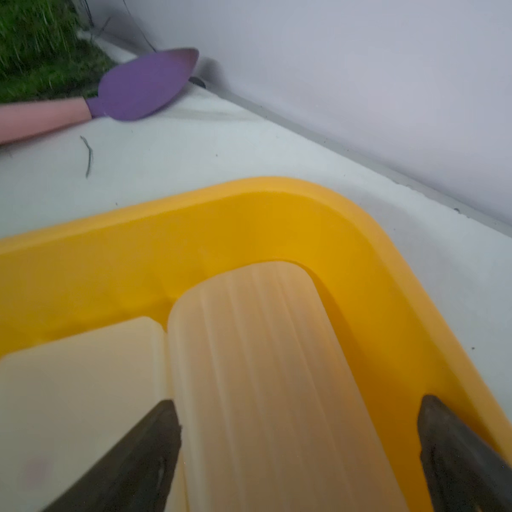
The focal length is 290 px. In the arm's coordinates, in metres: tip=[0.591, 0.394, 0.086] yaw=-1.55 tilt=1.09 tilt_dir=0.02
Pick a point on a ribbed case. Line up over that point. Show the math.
Ribbed case: pixel (267, 377)
Where the gripper would land: (295, 426)
Gap right in the image ≈ -0.013 m
Gap up in the image ≈ 0.017 m
Image right, in the arm's axes = (cos(yaw), sin(yaw)) = (cos(-1.55), sin(-1.55)) = (0.021, -1.000)
Image up, in the arm's axes = (-sin(yaw), cos(yaw)) = (1.000, 0.021)
Move = gap right * image right + gap up * image up = -0.013 * (0.021, -1.000) + 0.017 * (1.000, 0.021) = (0.017, 0.013) m
Goal = tip + move = (0.591, 0.394) + (0.017, 0.013) = (0.608, 0.407) m
Length of the move = sqrt(0.017^2 + 0.013^2) = 0.021 m
Lined up to begin with (within 0.02 m)? 0.021 >= 0.02, so no
